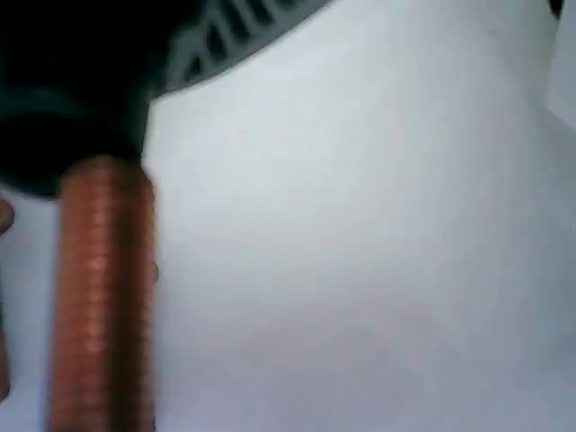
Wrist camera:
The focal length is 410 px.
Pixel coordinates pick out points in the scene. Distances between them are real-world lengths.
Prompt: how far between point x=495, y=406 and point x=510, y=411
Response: 7 millimeters.

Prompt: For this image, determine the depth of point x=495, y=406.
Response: 196 millimeters.

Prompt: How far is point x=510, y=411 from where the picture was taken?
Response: 195 millimeters.

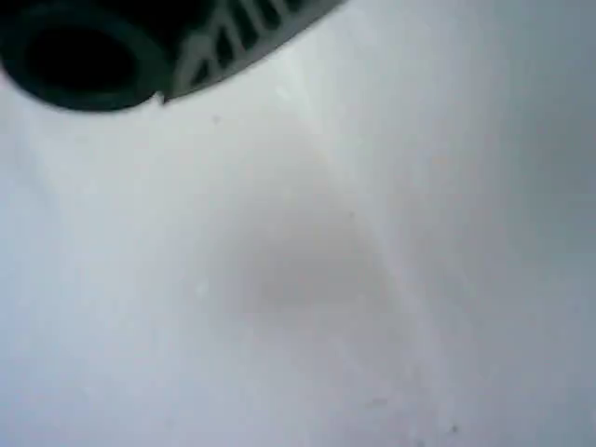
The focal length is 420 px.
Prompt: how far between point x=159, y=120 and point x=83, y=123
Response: 43 millimeters.

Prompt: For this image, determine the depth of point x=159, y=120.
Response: 234 millimeters.

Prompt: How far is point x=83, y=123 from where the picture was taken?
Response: 236 millimeters.

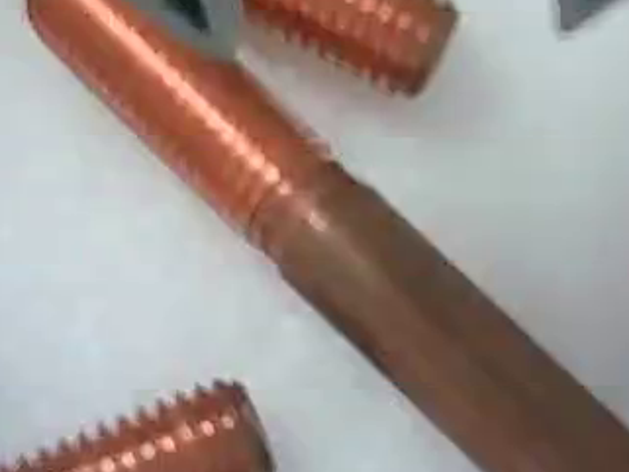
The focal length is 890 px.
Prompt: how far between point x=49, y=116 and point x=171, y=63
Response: 32 millimeters.

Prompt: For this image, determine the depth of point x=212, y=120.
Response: 132 millimeters.

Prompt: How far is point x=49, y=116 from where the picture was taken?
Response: 151 millimeters.

